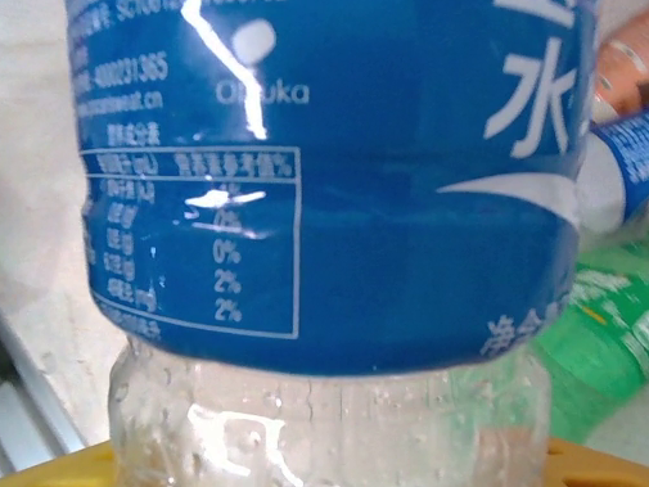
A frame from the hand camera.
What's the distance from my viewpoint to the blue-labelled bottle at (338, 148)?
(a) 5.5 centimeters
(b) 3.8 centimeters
a
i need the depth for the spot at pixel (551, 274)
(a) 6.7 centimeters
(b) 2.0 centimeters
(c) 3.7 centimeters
a
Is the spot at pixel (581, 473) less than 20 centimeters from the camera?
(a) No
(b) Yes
b
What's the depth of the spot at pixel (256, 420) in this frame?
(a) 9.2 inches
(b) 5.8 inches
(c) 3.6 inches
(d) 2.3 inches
d
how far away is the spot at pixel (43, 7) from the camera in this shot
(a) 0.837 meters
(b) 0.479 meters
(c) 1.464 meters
b
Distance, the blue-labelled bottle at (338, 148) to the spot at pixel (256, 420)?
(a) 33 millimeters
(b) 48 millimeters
a
